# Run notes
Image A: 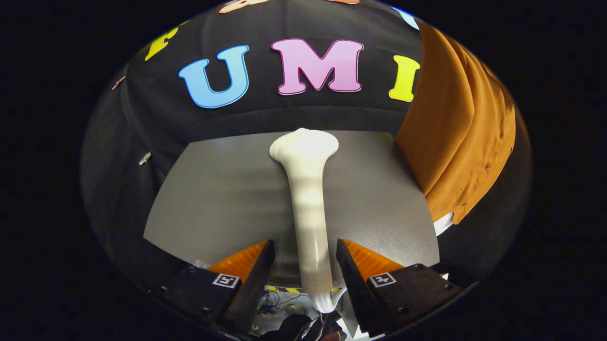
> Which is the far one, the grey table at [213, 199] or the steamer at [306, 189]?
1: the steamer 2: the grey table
2
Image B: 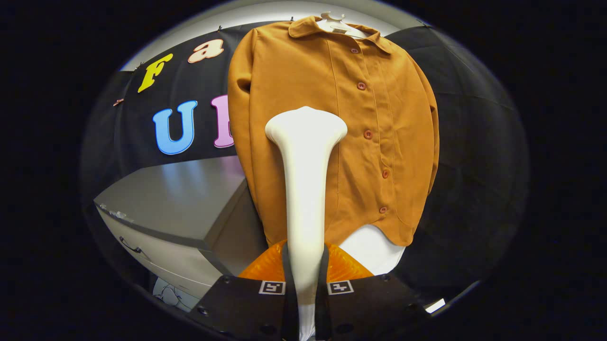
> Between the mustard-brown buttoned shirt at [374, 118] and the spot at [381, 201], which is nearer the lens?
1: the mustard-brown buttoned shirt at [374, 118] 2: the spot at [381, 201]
1
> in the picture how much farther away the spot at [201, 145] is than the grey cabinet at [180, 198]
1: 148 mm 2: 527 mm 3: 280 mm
2
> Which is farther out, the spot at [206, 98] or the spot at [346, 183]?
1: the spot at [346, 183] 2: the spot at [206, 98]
2
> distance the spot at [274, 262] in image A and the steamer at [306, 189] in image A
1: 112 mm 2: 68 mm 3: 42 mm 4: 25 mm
1
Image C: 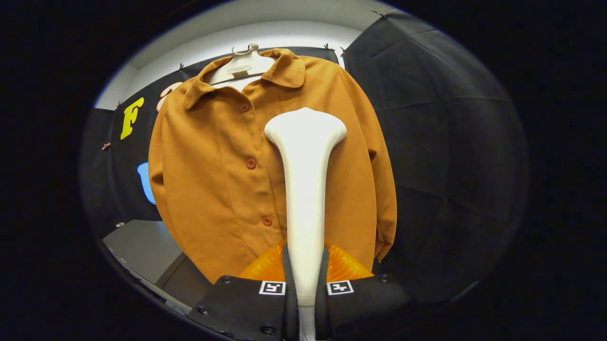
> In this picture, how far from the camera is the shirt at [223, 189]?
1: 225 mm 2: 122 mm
1
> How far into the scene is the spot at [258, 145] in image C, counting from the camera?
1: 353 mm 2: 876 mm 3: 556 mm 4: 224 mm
4
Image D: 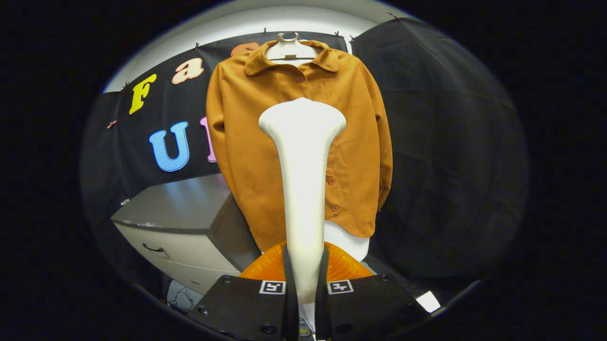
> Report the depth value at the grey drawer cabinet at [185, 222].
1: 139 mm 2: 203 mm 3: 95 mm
2
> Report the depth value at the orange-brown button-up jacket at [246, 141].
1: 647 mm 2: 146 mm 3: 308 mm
3
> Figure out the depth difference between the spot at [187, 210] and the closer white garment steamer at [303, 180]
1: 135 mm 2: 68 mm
1
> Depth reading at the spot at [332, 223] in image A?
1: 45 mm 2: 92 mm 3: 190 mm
3
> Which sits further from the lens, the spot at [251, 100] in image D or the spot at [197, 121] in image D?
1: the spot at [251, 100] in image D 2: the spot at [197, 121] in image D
2
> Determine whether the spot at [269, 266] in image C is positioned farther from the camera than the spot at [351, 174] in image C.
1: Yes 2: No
2
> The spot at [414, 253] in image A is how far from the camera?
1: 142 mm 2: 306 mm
1
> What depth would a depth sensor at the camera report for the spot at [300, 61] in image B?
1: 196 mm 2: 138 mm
1
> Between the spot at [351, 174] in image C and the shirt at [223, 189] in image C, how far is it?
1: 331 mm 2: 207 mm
2
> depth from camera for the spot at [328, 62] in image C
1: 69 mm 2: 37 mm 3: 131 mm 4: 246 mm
4
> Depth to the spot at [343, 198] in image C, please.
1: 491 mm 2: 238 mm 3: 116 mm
2
